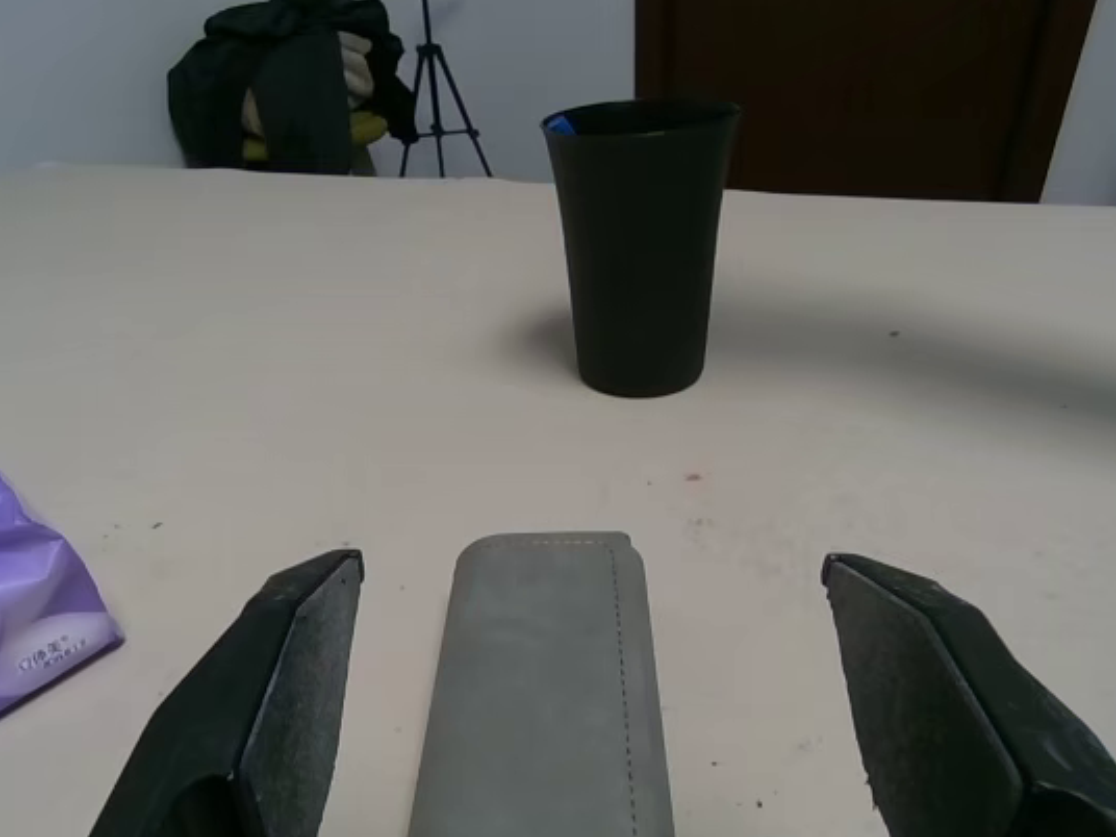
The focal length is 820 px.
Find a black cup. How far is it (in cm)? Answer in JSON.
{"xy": [636, 163], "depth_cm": 30.7}
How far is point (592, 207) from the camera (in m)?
0.326
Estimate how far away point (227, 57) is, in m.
1.463
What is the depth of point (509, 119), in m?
2.267
